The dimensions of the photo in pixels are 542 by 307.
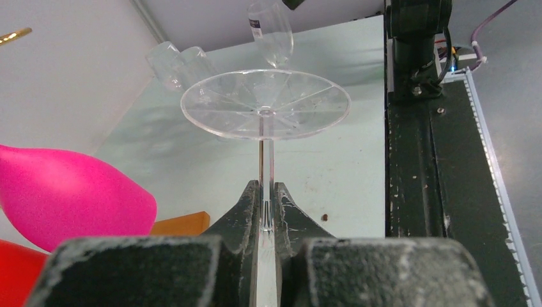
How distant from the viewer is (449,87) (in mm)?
448

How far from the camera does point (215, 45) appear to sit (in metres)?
0.948

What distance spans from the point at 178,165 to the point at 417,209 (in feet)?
1.441

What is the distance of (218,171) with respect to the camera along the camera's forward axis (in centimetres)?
51.3

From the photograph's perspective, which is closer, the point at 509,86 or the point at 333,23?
the point at 509,86

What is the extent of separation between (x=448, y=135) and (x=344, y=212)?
187 mm

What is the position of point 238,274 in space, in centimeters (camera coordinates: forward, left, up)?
(5.0, 0.6, -2.2)

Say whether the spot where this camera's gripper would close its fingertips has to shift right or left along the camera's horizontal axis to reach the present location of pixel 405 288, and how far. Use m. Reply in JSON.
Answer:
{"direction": "right", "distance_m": 0.017}

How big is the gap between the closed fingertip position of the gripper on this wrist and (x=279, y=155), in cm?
34.0

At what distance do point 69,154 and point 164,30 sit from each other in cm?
88.2

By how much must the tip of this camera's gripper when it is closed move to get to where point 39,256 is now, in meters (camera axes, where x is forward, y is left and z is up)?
(0.081, 0.195, -0.069)

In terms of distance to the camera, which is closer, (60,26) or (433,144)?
(433,144)

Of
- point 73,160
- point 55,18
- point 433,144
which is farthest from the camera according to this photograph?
point 55,18

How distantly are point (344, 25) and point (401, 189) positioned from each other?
1.645 ft

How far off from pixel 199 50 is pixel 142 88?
1.761 ft

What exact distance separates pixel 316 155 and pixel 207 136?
0.255 meters

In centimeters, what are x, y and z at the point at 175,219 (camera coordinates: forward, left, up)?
(44.7, 15.9, -10.6)

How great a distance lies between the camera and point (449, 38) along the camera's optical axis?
17.59 inches

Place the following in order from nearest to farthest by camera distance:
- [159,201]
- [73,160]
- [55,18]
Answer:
[73,160], [159,201], [55,18]

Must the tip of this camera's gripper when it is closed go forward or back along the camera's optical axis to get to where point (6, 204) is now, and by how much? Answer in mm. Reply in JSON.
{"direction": "forward", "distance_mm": 33}

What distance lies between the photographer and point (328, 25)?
2.610 feet

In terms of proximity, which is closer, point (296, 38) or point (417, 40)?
point (417, 40)

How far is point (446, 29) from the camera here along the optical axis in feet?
1.429

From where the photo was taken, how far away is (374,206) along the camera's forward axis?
0.370 metres

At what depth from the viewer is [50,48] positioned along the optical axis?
0.651 meters

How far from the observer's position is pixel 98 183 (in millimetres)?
208

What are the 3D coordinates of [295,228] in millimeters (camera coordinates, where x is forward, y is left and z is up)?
(83, -7, -23)
